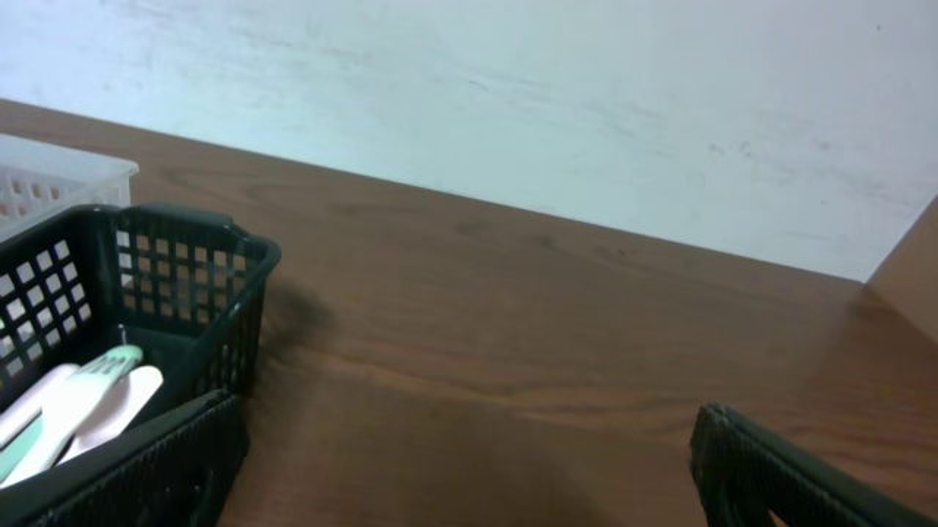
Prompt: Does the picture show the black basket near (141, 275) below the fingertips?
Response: No.

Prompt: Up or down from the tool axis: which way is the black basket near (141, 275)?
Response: Go down.

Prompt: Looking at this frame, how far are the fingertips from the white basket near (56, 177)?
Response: About 368 mm straight-line.

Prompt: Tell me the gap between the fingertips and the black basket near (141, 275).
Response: 290 mm away.

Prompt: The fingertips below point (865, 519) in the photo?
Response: No.

